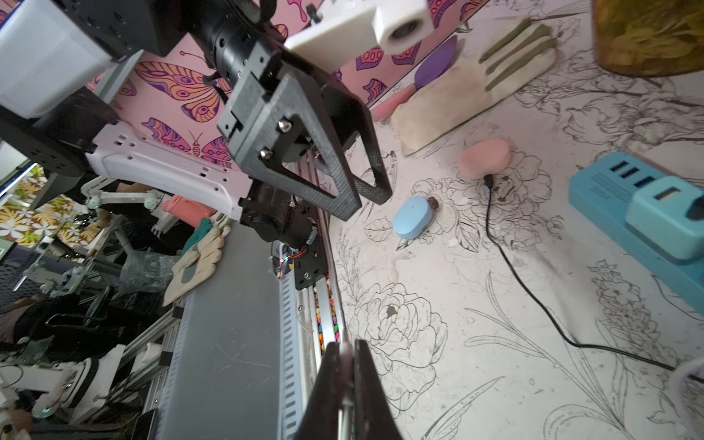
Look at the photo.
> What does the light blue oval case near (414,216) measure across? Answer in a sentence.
From the image, the width of the light blue oval case near (414,216) is estimated at 6 centimetres.
